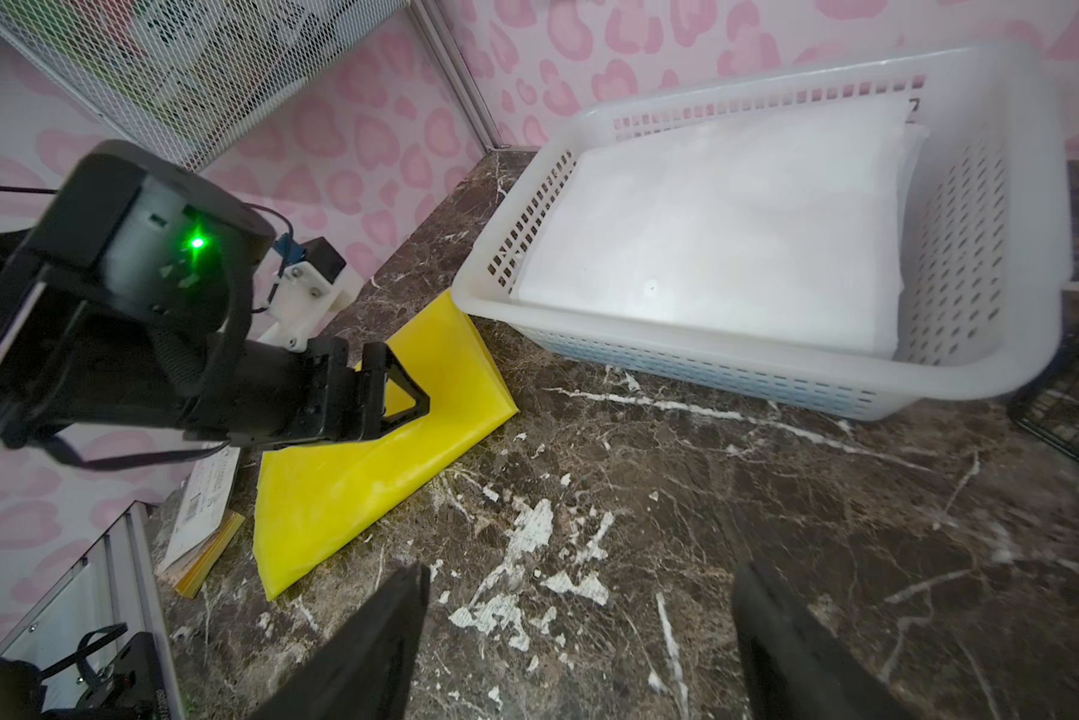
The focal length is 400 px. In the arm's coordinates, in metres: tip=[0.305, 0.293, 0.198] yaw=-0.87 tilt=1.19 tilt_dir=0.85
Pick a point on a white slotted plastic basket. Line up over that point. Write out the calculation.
White slotted plastic basket: pixel (985, 261)
Going straight down, the gripper lands at: (690, 670)
Gap right in the image: about 0.188 m
Gap up in the image: about 0.147 m
Image right, in the arm's axes = (cos(yaw), sin(yaw)) = (cos(-0.87), sin(-0.87)) = (0.645, -0.764)
Image up, in the arm's axes = (-sin(yaw), cos(yaw)) = (0.764, 0.645)
Move = gap right * image right + gap up * image up = 0.188 * (0.645, -0.764) + 0.147 * (0.764, 0.645) = (0.234, -0.049) m
Target = tip + move = (0.305, 0.293) + (0.234, -0.049) = (0.539, 0.244) m
Distance to move = sqrt(0.234^2 + (-0.049)^2) = 0.239 m
Lined up before moving (within 0.02 m)? 0.239 >= 0.02, so no
